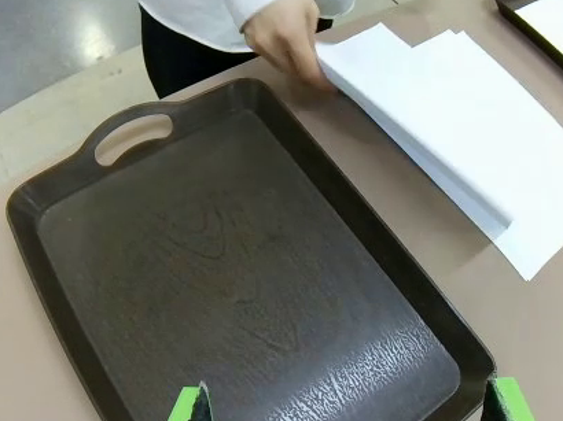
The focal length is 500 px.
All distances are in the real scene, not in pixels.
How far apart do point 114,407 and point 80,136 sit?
1.40 metres

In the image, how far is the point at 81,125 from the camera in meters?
1.60

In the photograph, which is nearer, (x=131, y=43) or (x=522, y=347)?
(x=522, y=347)

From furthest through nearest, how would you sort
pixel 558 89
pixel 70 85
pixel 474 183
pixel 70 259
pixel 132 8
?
pixel 132 8 > pixel 70 85 > pixel 558 89 > pixel 474 183 > pixel 70 259

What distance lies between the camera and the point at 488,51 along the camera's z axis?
0.61 metres

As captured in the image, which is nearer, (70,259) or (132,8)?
(70,259)

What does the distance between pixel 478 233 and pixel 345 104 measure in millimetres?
200

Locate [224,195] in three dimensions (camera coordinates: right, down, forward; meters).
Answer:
(-0.054, -0.014, 0.465)

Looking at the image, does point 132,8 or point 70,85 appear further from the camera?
point 132,8

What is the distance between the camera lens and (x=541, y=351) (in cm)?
41.6

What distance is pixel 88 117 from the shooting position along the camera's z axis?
1617mm

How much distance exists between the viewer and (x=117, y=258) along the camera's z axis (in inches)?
16.83

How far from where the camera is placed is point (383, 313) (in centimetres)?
41.9

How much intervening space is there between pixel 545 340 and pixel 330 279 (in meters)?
0.22

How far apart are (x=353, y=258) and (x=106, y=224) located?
9.03 inches

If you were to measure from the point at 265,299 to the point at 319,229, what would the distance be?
0.274 ft

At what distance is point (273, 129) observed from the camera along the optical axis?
0.50 m

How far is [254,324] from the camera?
0.41m

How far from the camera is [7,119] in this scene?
159.1 cm

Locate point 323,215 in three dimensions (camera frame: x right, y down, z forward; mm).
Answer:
(39, 5, 461)

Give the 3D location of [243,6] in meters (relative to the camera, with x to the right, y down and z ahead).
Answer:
(-0.039, -0.201, 0.461)

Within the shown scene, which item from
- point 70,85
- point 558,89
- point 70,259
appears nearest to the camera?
point 70,259

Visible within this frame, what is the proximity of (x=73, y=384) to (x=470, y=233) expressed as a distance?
1.305 ft
